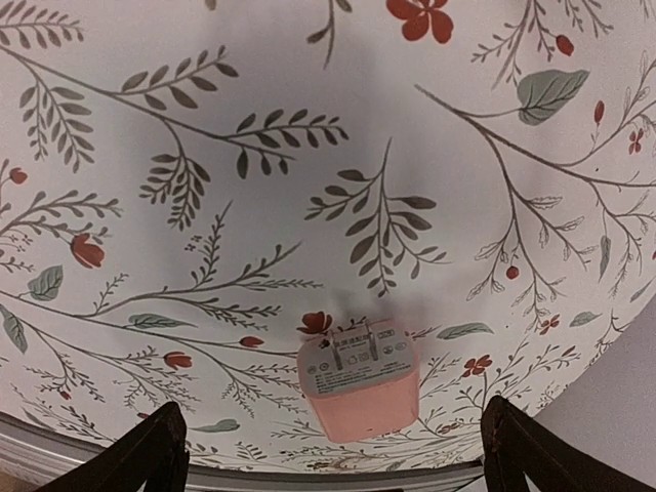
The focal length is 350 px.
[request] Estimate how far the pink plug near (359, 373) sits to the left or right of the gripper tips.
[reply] right: 0.9 centimeters
